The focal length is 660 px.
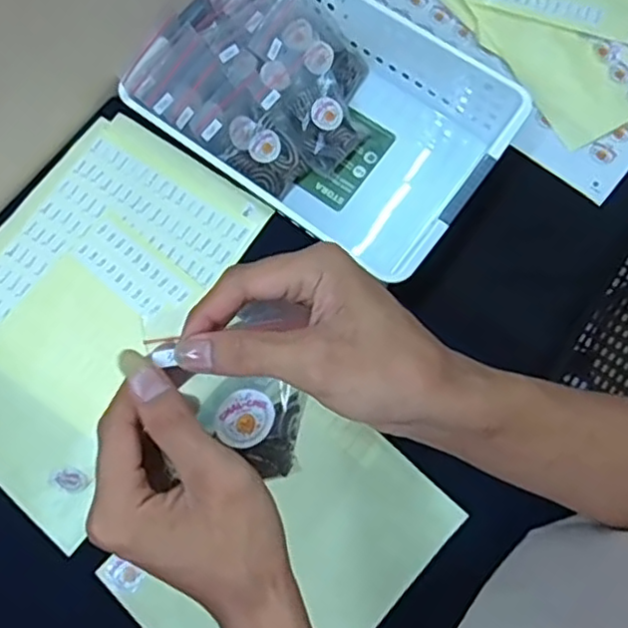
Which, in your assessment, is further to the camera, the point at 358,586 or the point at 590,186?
the point at 590,186

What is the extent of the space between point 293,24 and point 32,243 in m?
0.314

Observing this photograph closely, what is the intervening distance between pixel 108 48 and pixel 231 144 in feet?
0.791

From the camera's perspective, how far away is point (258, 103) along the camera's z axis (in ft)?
1.880

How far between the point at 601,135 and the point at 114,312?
19.03 inches

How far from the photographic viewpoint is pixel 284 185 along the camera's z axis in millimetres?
598

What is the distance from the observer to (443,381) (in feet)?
0.930

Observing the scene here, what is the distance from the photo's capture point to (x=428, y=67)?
602 mm

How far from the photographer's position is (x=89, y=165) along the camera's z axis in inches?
21.31

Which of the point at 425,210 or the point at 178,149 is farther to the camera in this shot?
the point at 425,210

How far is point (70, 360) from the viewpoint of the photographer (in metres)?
0.507

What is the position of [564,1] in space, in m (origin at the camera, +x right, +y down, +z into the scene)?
(0.251, -0.314, 0.660)

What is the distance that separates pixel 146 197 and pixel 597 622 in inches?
16.55

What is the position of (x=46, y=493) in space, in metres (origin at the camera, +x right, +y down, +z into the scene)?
(-0.200, 0.134, 0.487)

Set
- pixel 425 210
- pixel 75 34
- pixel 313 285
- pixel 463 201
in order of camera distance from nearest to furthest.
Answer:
1. pixel 313 285
2. pixel 463 201
3. pixel 425 210
4. pixel 75 34

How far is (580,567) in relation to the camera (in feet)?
1.126

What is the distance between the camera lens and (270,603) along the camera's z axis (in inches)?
11.27

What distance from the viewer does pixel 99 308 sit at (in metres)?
0.514

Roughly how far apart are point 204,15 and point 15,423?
385 mm

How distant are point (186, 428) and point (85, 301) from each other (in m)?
0.277

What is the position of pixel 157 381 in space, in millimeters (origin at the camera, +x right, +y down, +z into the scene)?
(-67, 29, 280)

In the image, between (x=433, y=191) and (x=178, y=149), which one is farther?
(x=433, y=191)

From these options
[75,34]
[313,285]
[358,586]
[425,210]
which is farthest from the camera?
[75,34]
